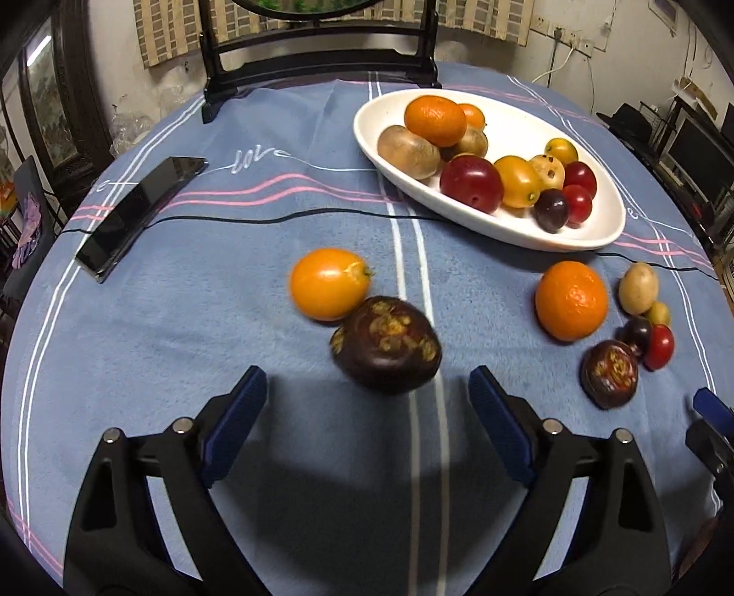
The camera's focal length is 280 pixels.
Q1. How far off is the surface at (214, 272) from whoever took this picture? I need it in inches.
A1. 6.1 in

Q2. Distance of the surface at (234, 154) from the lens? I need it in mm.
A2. 228 mm

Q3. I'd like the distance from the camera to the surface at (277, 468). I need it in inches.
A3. 4.0 in

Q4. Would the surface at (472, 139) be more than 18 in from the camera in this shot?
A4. no

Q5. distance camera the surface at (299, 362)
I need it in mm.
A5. 128 mm

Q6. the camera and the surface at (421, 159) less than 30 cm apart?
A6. yes

